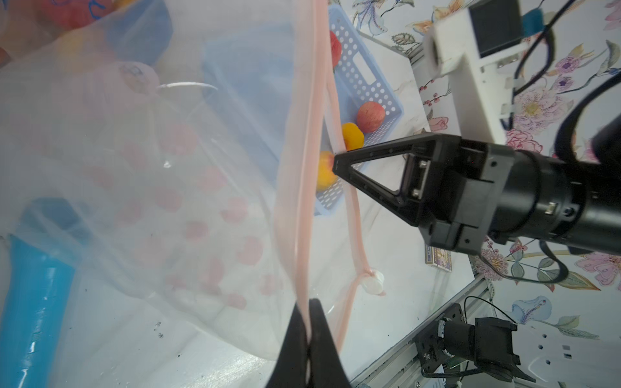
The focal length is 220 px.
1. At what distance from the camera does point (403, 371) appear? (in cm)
I'd estimate 41.1 cm.
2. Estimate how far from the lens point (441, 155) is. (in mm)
The camera is 149 mm from point (441, 155).
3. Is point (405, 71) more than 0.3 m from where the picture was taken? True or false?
true
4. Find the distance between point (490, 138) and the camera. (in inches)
I'd estimate 5.6 in.
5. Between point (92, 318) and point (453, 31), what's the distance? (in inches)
roughly 14.6 in
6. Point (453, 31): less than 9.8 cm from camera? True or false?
false
